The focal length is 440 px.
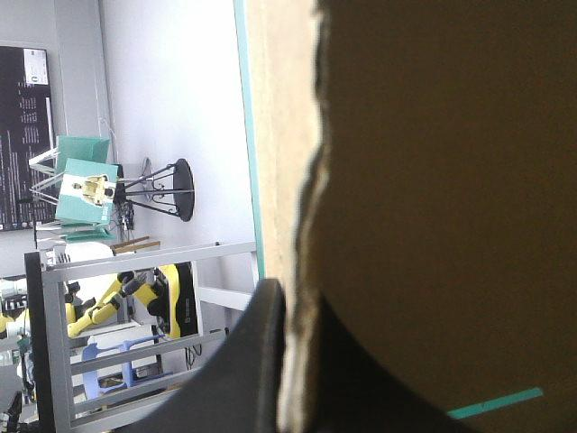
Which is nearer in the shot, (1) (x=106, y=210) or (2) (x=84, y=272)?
(2) (x=84, y=272)

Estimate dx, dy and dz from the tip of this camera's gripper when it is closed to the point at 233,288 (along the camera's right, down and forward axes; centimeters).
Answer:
(-31.3, 54.5, 261.4)

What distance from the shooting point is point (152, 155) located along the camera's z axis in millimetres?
3717

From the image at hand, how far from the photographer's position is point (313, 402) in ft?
0.214

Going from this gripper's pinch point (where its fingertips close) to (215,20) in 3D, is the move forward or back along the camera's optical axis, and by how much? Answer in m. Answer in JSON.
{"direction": "forward", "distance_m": 2.564}

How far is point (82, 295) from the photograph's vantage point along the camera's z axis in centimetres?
334.9

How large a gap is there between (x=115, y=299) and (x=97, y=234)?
21.84 inches

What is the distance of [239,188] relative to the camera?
254.8 centimetres

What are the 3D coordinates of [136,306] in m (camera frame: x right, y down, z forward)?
(-1.251, 0.947, 3.786)

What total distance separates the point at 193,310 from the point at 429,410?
329.7 centimetres

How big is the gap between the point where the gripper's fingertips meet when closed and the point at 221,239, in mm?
2679

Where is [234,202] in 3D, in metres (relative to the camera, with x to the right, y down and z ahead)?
(-0.291, 0.048, 2.596)

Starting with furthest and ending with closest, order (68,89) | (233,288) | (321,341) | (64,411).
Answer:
(68,89) → (233,288) → (64,411) → (321,341)

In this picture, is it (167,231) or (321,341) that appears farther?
(167,231)

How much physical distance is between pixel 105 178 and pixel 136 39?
1.483 metres

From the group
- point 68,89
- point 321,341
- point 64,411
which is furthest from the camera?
point 68,89

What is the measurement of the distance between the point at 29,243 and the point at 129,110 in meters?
1.447

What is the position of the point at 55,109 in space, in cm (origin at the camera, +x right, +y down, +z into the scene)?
(-213.2, -78.9, 418.7)

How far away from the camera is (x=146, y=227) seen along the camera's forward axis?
3936mm

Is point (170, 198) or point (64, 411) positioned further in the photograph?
point (170, 198)

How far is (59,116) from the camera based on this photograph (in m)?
4.194

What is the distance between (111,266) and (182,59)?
203.9 cm

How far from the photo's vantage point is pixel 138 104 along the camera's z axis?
3.965 meters

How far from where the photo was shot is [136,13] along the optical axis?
3877 millimetres

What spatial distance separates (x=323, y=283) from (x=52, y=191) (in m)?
3.537

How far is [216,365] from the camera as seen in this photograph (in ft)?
0.252

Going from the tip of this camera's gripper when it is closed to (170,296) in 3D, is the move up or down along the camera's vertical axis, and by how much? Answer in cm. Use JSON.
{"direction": "down", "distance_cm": 69.5}
